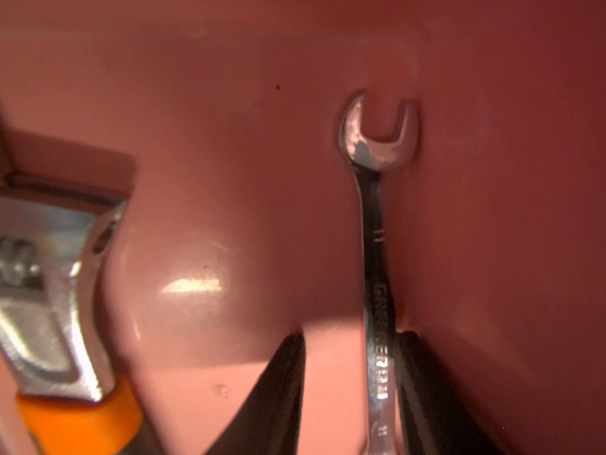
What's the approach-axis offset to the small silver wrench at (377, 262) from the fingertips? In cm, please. 0.7
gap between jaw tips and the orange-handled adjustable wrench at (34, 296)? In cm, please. 8.7
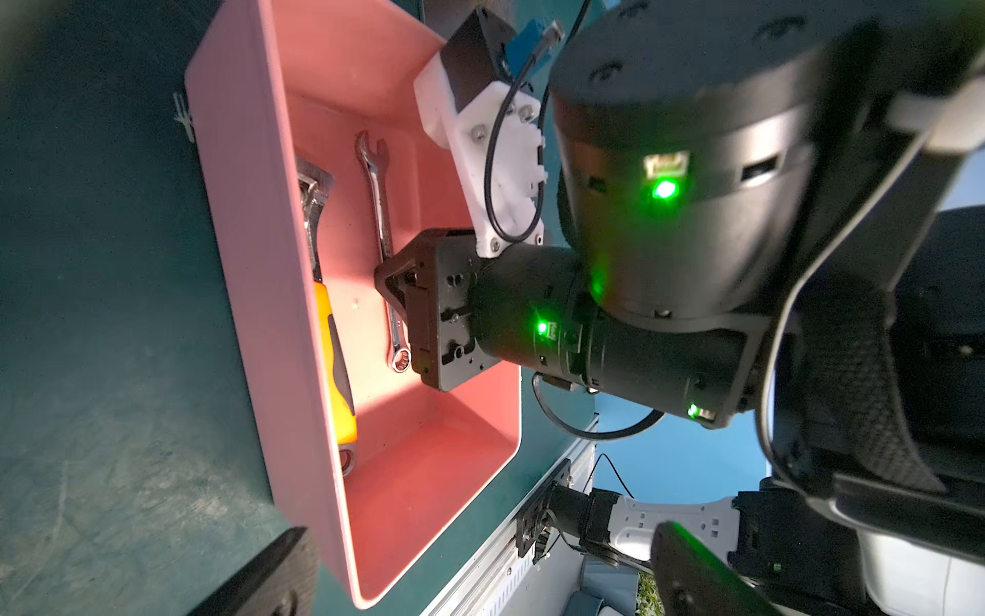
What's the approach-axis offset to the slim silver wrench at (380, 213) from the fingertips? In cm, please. 16.9
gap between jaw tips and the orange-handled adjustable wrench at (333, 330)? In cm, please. 14.4
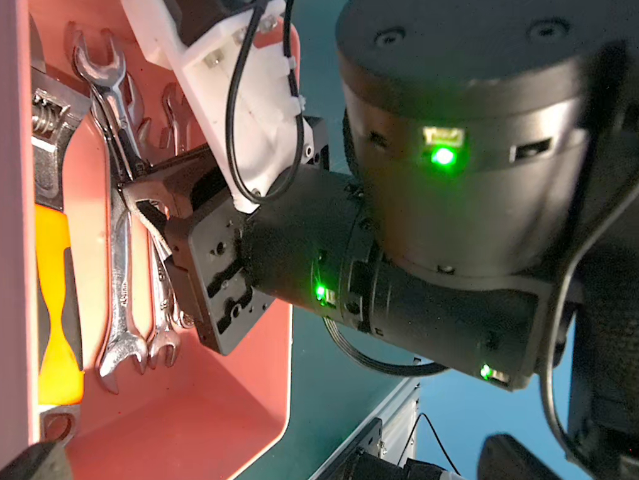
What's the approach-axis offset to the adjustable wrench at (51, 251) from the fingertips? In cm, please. 10.4
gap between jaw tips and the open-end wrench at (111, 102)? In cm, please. 18.5
